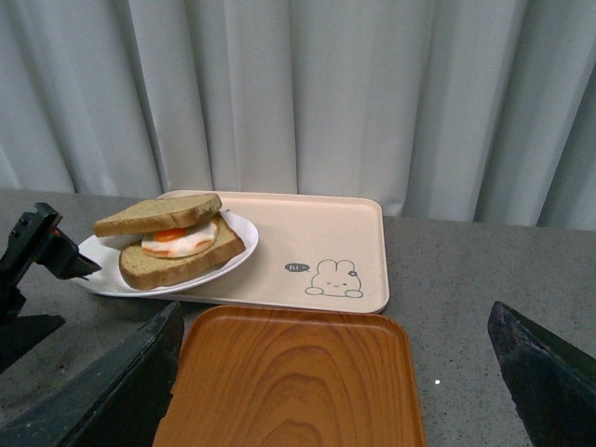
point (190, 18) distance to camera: 52 centimetres.
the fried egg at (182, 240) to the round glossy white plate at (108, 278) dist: 12 centimetres.
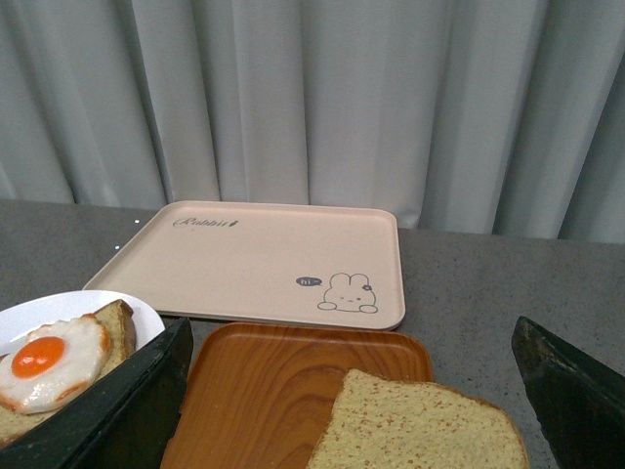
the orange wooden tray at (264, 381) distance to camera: 36 centimetres.
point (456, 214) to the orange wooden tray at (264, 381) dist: 40 centimetres.
